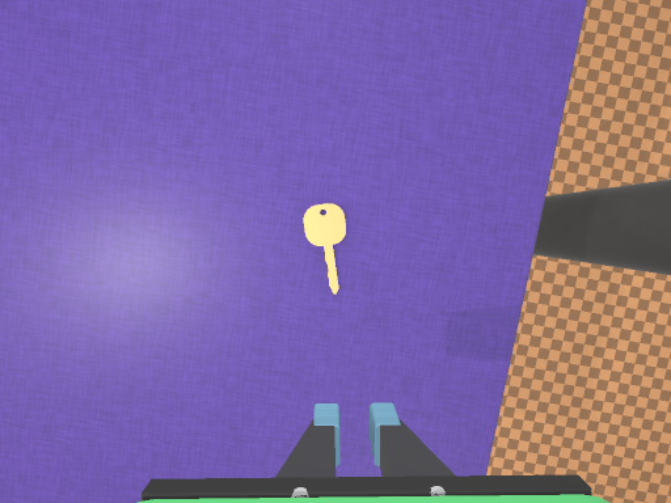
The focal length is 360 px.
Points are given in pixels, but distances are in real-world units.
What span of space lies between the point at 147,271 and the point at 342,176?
0.140 meters

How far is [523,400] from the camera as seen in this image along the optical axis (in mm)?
914

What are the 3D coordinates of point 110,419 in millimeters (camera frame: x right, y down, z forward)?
(-150, 112, 241)

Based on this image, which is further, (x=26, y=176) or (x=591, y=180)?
(x=591, y=180)

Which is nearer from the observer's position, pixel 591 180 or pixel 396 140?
pixel 396 140

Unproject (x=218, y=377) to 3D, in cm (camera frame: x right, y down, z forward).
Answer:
(-7.8, 8.4, 23.9)

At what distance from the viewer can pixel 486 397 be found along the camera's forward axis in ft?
0.788

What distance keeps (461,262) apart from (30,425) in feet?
1.001

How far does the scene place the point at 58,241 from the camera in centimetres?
23.2

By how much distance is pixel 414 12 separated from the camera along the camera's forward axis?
22.2cm

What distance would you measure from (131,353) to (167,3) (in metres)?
0.222

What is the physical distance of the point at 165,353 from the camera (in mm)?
238

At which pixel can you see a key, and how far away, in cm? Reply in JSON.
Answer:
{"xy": [326, 235], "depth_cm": 22.9}

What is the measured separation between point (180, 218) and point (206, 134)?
5.6cm

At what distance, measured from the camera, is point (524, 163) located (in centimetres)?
22.9

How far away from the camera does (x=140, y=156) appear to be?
0.749 feet

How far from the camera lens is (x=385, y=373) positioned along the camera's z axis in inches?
9.40
